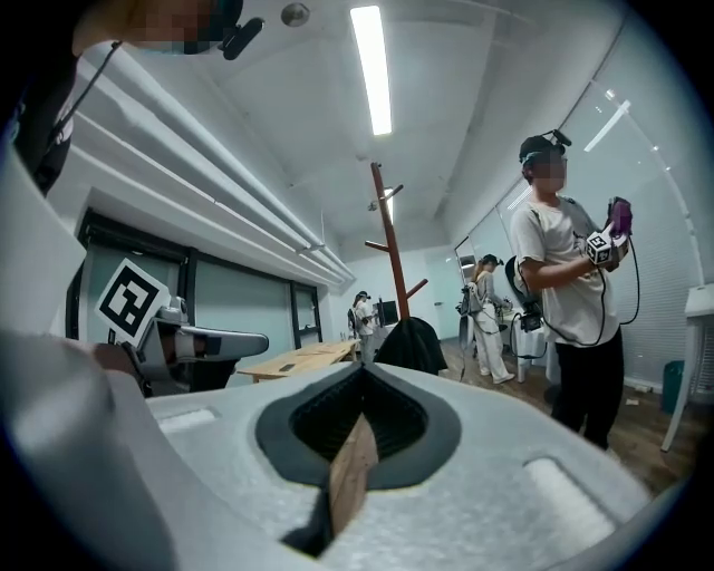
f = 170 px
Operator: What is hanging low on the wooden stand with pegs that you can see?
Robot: A black cloth item
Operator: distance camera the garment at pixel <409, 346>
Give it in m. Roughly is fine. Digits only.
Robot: 0.4
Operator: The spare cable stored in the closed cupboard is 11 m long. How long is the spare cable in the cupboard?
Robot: The spare cable is 11 m long.
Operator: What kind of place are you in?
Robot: I'm in an indoor room with white walls, a wood-look floor and long ceiling lights.
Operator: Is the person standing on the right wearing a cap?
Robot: Yes, a dark cap.
